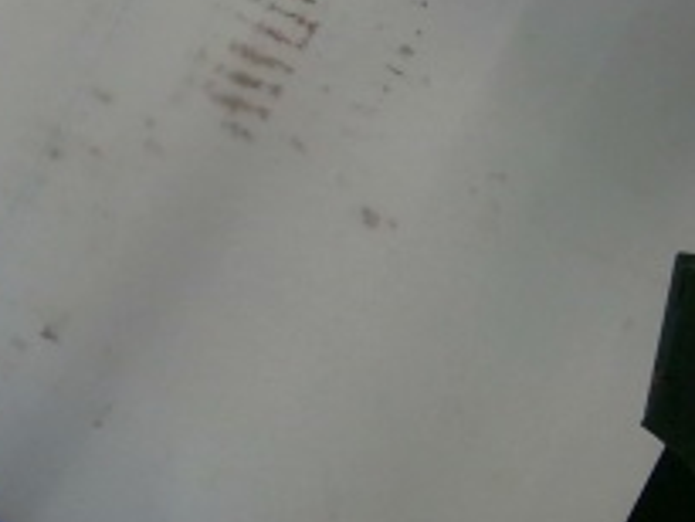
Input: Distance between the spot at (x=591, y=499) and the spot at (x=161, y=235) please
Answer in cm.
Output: Somewhere around 21.9 cm.
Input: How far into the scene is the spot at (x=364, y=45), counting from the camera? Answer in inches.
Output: Roughly 12.6 in from the viewpoint.
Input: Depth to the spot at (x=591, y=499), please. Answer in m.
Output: 0.344 m from the camera.
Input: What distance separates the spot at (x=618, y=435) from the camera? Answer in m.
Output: Its depth is about 0.346 m.
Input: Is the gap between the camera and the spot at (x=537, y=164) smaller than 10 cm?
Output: no
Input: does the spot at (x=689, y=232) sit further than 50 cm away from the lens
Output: no
